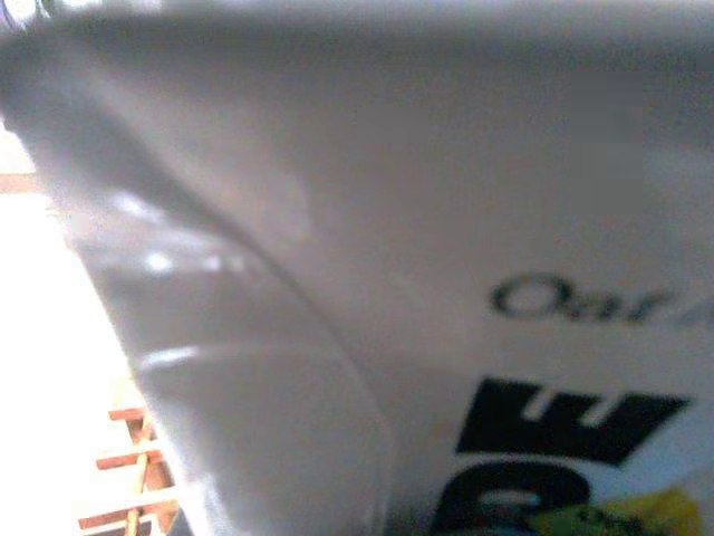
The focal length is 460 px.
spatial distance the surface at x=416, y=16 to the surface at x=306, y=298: 3.6 cm
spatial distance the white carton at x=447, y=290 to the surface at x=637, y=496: 3.6 cm
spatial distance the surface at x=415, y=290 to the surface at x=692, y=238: 2.8 cm
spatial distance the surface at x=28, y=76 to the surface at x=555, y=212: 8.3 cm
